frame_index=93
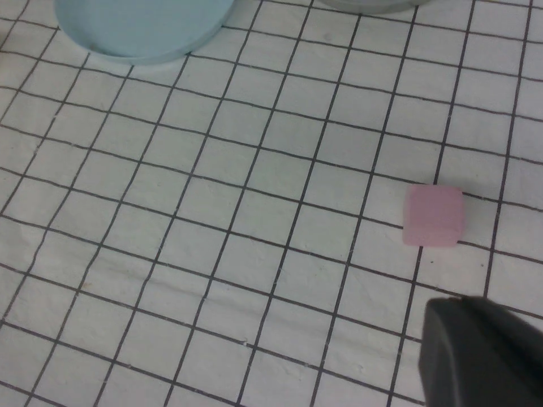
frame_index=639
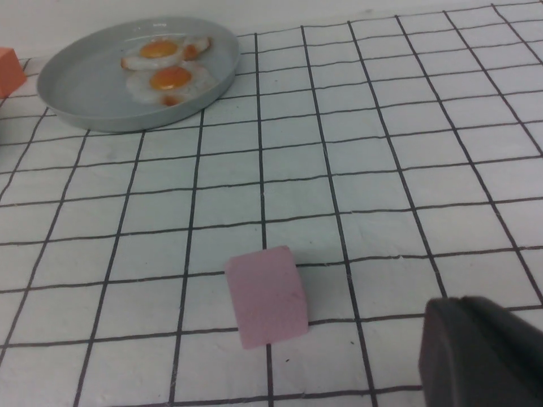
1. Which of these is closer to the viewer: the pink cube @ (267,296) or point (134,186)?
the pink cube @ (267,296)
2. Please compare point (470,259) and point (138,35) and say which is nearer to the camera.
point (470,259)
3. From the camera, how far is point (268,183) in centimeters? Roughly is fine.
36 cm
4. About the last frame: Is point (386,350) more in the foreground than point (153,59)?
yes
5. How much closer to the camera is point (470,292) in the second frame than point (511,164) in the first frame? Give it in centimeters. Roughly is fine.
13 cm
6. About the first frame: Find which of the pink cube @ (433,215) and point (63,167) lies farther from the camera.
point (63,167)
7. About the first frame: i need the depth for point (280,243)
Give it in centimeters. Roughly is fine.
40 cm
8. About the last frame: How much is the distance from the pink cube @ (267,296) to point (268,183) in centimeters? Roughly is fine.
13 cm
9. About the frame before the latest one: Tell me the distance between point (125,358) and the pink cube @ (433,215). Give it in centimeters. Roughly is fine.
24 cm
